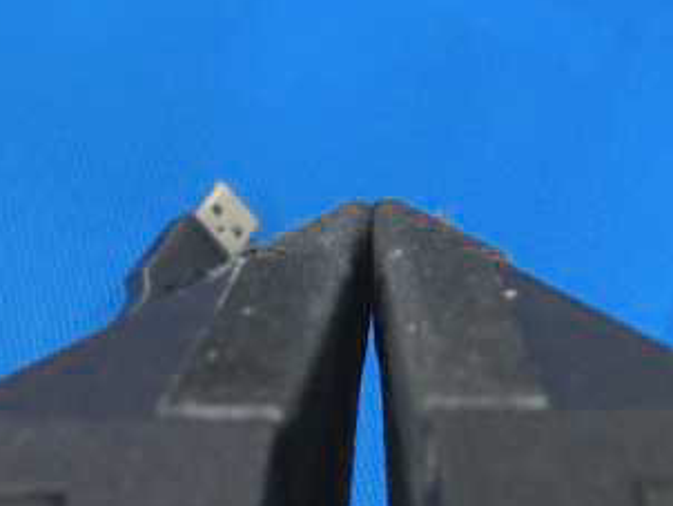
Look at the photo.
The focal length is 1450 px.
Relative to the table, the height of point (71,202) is 0 cm.
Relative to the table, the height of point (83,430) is 16 cm.
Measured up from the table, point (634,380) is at 16 cm.
